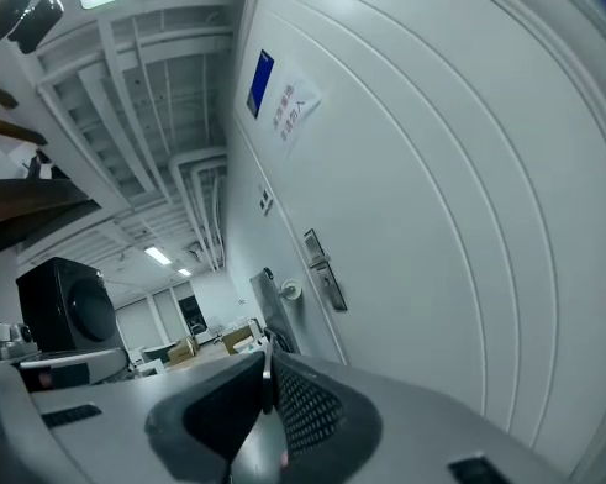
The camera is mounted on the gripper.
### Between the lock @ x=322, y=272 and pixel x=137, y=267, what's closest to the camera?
lock @ x=322, y=272

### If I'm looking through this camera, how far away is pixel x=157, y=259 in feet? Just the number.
9.4

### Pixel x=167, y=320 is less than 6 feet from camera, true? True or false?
false

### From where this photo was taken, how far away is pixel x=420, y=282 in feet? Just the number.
1.3

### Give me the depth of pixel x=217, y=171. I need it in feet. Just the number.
5.6

